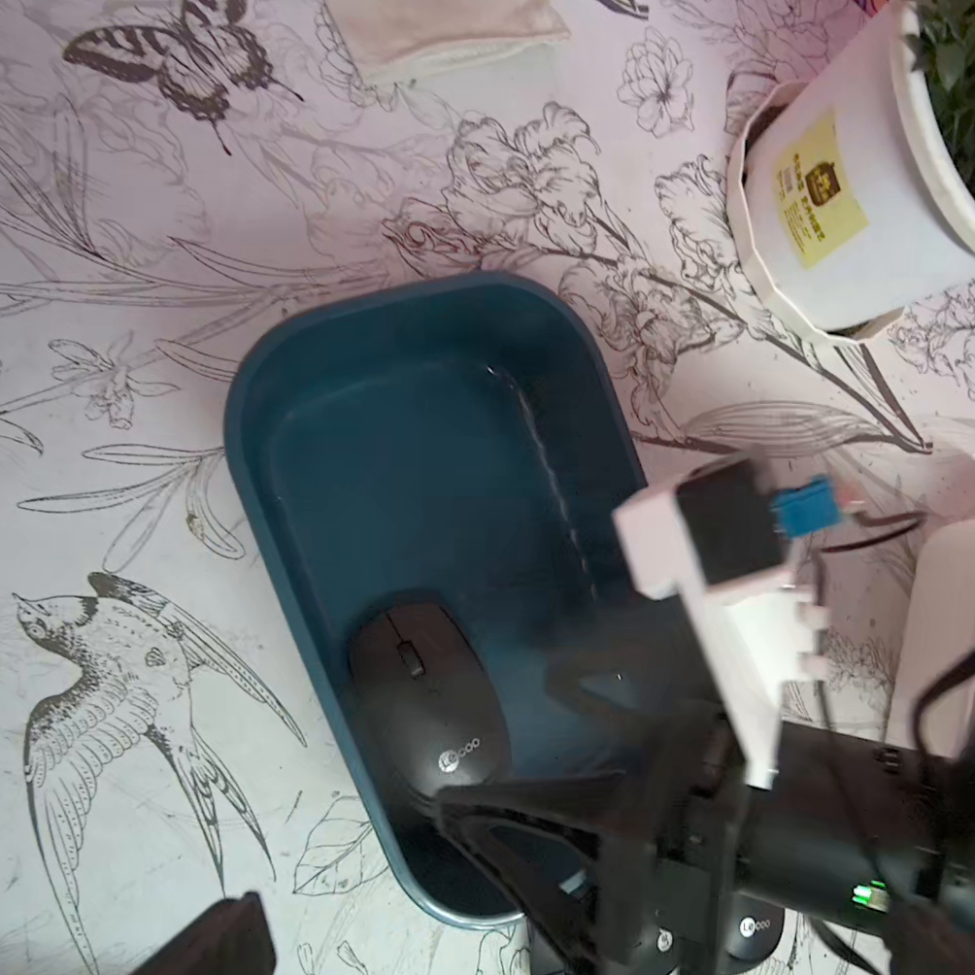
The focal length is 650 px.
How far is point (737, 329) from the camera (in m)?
0.42
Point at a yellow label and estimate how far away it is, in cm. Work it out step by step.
Position in the image: (820, 212)
Endpoints: (777, 202), (846, 180)
Apparent size = sqrt((846 - 777)^2 + (202 - 180)^2) = 72 px
Real size: about 4.2 cm
Depth = focal length * real size / apparent size = 650 * 4.2 / 72 = 37.9 cm
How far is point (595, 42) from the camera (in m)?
0.39
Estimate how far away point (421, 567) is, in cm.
32.5
